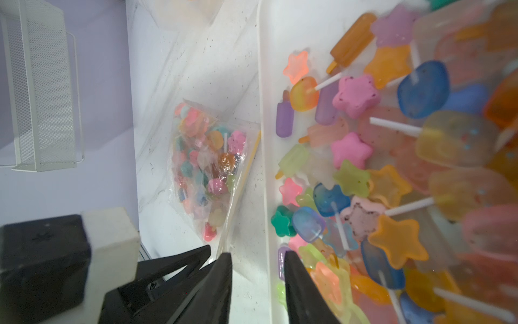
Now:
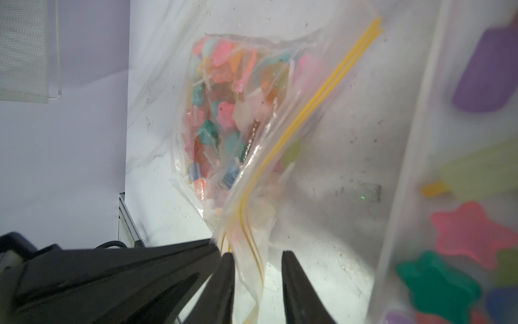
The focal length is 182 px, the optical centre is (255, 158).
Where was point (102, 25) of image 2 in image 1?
[112, 99]
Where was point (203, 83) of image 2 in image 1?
[181, 137]
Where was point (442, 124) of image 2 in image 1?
[276, 144]
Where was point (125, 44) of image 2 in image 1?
[130, 109]
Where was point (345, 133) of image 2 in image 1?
[250, 154]
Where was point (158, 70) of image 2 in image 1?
[155, 127]
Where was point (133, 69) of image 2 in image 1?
[137, 127]
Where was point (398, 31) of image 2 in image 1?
[258, 101]
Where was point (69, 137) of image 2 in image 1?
[91, 190]
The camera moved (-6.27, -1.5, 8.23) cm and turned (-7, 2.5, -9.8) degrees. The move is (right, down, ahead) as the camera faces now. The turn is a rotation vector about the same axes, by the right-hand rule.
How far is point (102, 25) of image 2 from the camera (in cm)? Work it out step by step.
Same point in image 1: (112, 99)
Lens distortion: small, but non-square pixels can throw off triangulation
Estimated depth ≈ 42.3 cm
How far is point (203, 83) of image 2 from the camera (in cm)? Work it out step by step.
Same point in image 1: (181, 137)
Lens distortion: small, but non-square pixels can throw off triangulation
Estimated depth ≈ 17.5 cm
